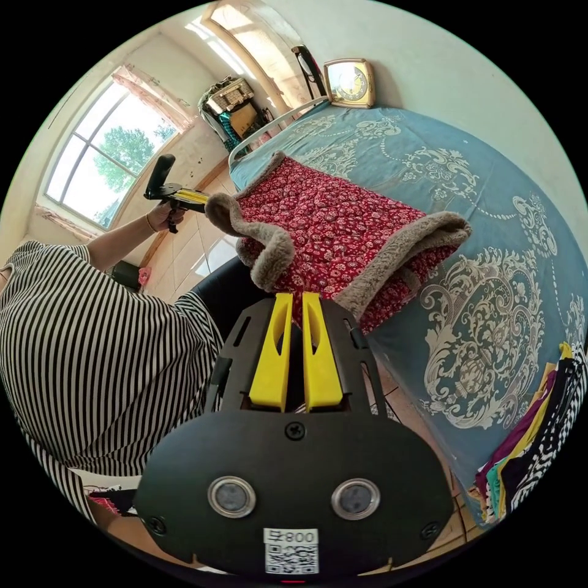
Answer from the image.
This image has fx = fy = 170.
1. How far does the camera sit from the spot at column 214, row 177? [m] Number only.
2.691
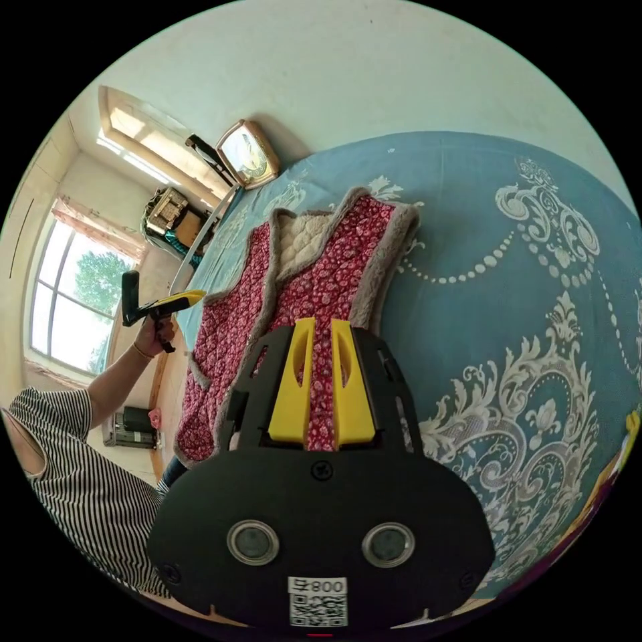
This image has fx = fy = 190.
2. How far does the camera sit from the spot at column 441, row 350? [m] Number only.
0.244
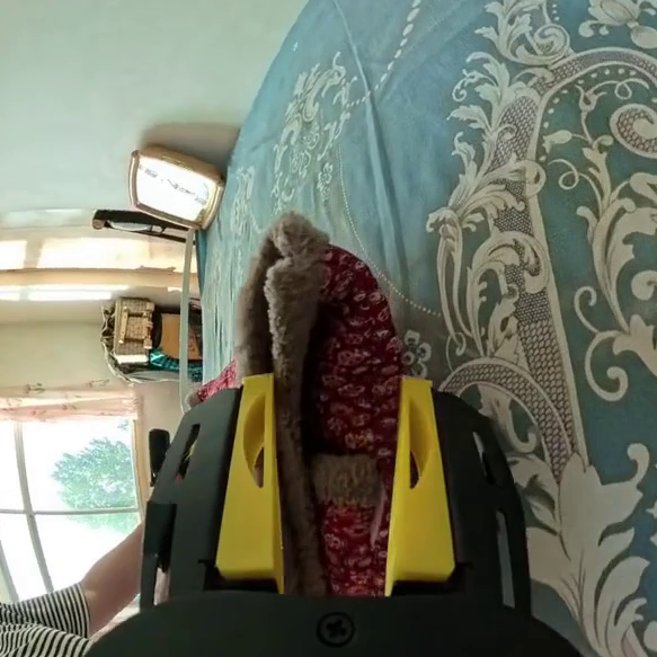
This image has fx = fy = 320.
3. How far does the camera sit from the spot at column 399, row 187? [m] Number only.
0.278
